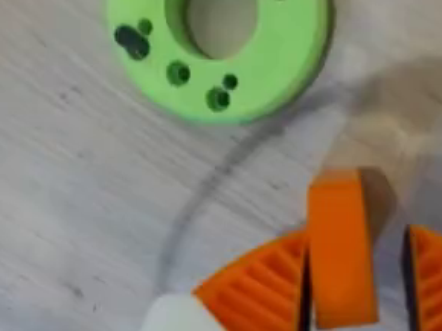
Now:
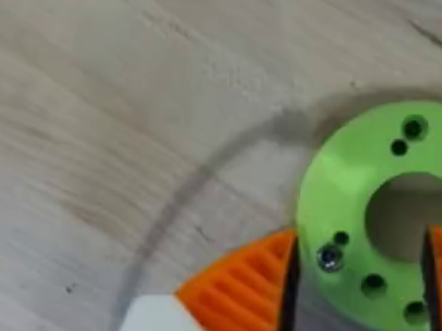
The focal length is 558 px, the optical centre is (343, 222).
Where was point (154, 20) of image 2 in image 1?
out of view
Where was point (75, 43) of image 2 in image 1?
out of view
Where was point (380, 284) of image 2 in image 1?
[189, 77]
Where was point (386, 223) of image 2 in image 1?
[201, 24]
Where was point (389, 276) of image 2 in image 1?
[191, 64]
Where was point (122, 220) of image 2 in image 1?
out of view
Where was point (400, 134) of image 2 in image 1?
out of view
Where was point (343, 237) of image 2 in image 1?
[151, 29]
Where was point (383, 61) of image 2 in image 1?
out of view
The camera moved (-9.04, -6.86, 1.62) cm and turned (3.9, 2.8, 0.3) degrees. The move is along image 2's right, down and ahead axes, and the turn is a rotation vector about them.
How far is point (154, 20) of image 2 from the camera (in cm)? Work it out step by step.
In image 1: out of view, so can't triangulate
Depth ≈ 22.1 cm
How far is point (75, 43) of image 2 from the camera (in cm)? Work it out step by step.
In image 1: out of view, so can't triangulate
Depth ≈ 22.3 cm
